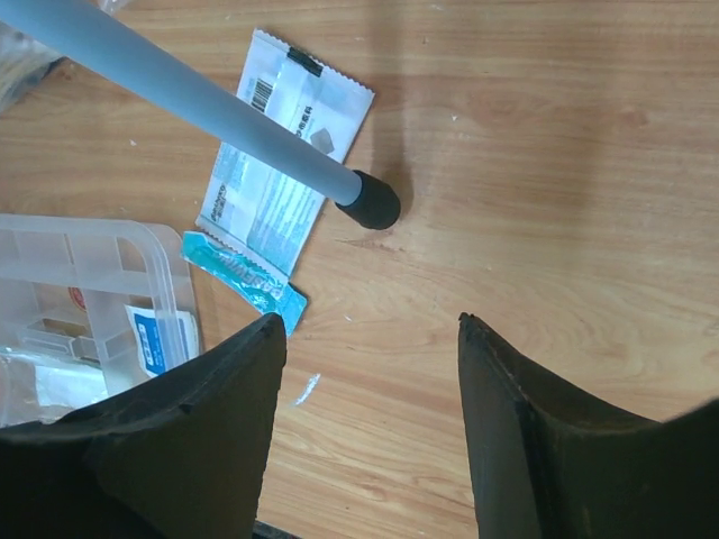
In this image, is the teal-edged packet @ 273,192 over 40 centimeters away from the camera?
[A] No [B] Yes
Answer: A
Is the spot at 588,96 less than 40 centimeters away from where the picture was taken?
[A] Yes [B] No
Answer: A
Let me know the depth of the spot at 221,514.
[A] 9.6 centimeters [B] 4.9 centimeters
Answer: A
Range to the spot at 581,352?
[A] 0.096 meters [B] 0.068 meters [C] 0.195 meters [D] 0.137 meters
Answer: C
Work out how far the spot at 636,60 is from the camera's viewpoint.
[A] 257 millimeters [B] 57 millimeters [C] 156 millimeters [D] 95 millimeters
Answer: C
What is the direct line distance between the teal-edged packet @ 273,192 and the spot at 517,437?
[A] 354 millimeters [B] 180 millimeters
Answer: B
